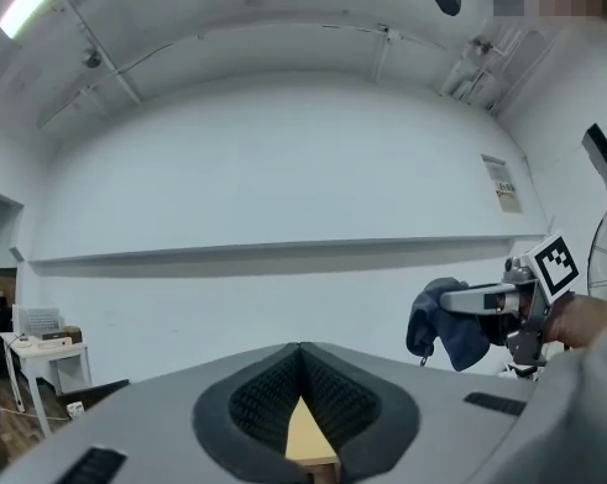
1. What distance separates pixel [235, 324] from the camera?
Around 38.9 in.
2. Find the distance between the cloth at [445, 324] and the camera.
Around 8.2 in.
3. Could you estimate how far pixel [381, 205] is from the camera?
Around 41.3 in.
4. Depth estimate for pixel [407, 352], please.
Around 38.2 in.
5. What's the camera depth reading for pixel [258, 333]?
Around 38.7 in.
6. How far apart are pixel [331, 115] and pixel [407, 352] in real space, point to point?
Around 66.8 in.
